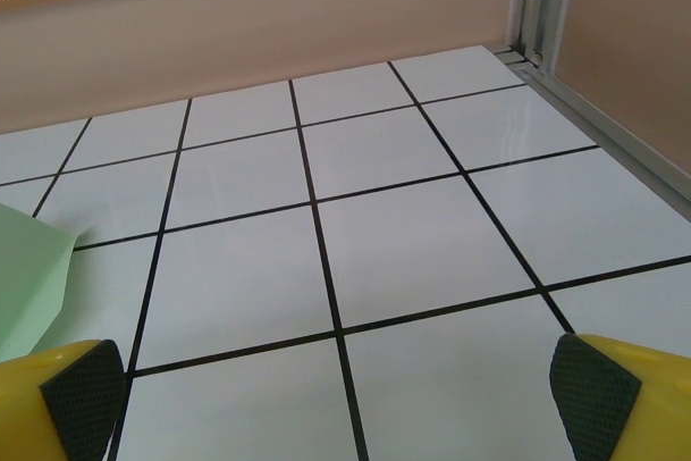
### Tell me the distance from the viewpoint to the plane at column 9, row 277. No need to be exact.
Estimated at 25 cm.

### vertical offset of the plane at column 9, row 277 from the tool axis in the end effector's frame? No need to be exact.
Move the gripper 8 cm down.

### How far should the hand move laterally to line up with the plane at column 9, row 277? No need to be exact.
It comes to 18 cm left.

